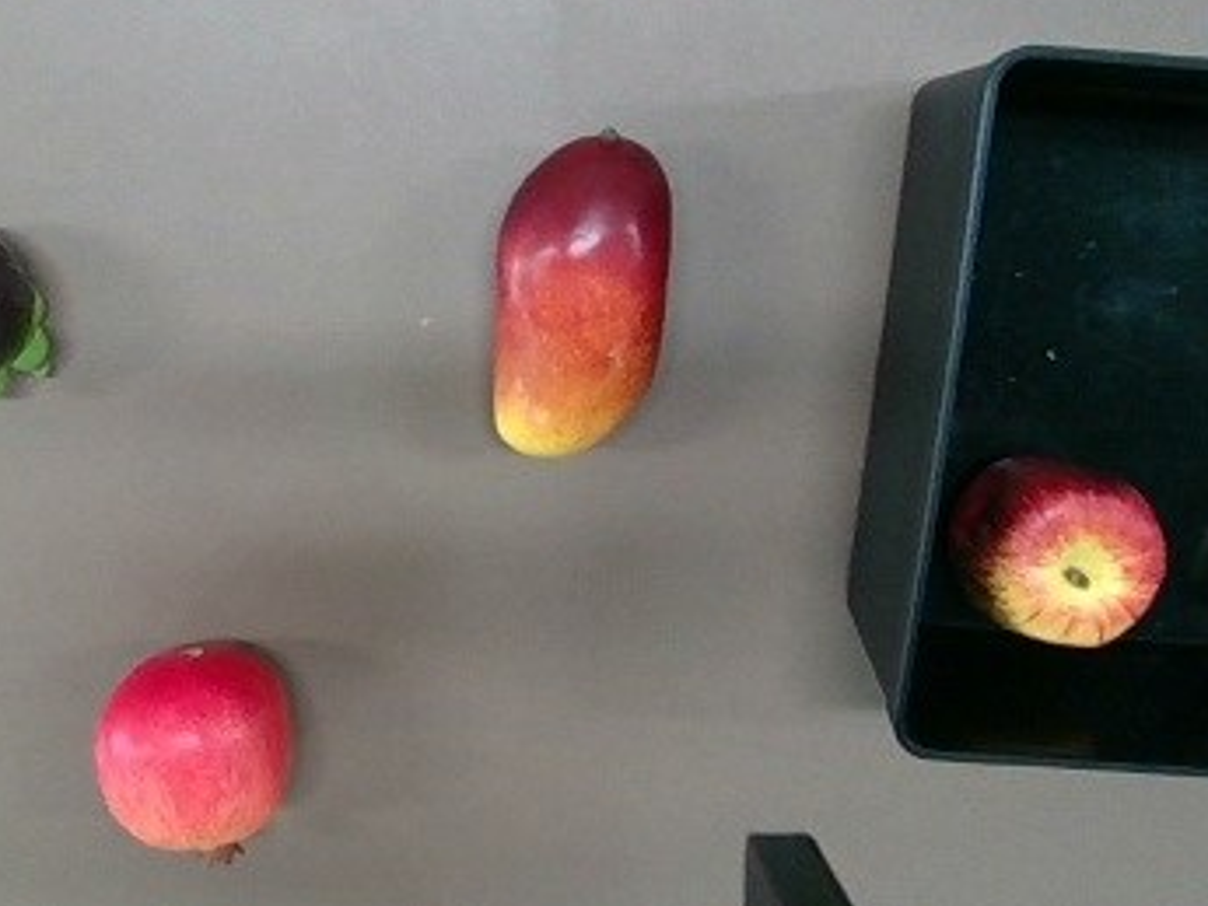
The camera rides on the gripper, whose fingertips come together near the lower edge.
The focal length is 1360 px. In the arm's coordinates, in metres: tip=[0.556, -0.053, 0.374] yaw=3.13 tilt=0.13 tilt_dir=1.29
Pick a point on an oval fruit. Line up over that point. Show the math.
Oval fruit: pixel (586, 218)
Where the gripper would land: (443, 316)
Offset right in the image ≈ 0.052 m
Offset up in the image ≈ 0.043 m
Image right, in the arm's axes = (cos(yaw), sin(yaw)) = (cos(3.13), sin(3.13)) = (-1.000, 0.012)
Image up, in the arm's axes = (-sin(yaw), cos(yaw)) = (-0.012, -1.000)
Move = offset right · image right + offset up · image up = 0.052 · (-1.000, 0.012) + 0.043 · (-0.012, -1.000) = (-0.053, -0.042) m
Target = tip + move = (0.556, -0.053) + (-0.053, -0.042) = (0.503, -0.095) m
Distance to move = √((-0.053)² + (-0.042)²) = 0.068 m
Lined up before the move (within 0.02 m)? 0.068 ≥ 0.02, so no
